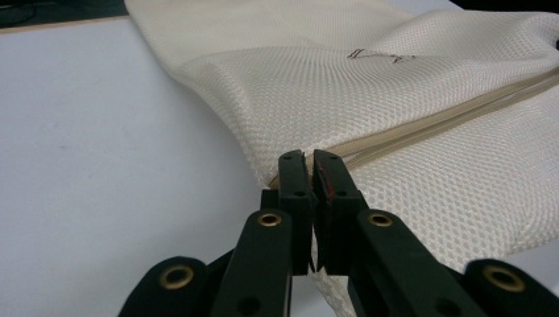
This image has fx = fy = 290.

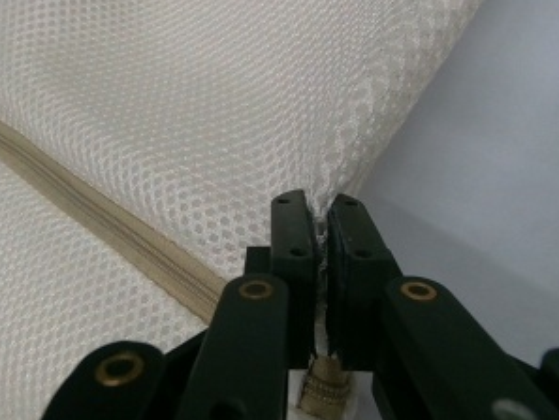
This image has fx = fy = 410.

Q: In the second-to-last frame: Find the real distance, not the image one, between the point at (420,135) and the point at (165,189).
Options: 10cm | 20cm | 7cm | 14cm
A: 20cm
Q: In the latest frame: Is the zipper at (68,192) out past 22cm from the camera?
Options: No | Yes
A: No
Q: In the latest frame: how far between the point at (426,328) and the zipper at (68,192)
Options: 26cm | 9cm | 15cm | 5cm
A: 15cm
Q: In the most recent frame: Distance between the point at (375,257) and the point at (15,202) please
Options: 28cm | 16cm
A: 16cm
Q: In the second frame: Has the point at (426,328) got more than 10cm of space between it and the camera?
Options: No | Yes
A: No
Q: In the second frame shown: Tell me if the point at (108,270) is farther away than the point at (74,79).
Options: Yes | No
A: No
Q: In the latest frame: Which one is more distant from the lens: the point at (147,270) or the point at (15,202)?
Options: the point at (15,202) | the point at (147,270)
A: the point at (15,202)
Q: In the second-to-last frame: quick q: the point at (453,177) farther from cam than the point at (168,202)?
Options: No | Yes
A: No
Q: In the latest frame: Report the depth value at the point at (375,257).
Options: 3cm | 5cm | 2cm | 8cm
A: 8cm
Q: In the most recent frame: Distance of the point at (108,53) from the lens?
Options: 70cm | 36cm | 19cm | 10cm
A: 19cm
